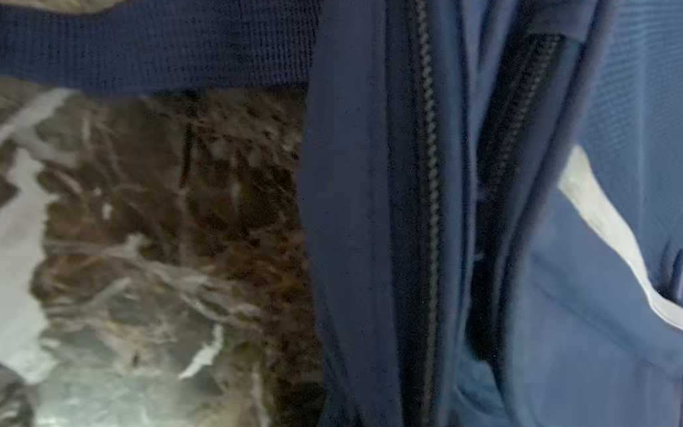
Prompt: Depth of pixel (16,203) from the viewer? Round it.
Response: about 11 cm

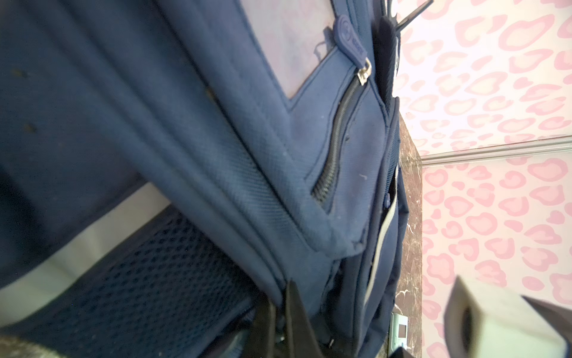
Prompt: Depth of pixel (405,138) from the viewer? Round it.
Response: about 62 cm

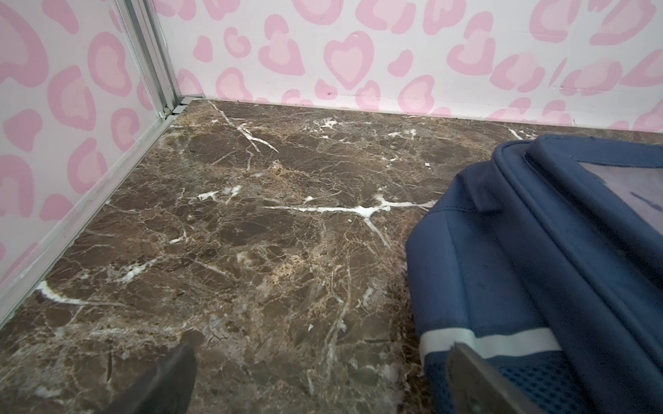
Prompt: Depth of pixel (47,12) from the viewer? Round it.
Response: about 26 cm

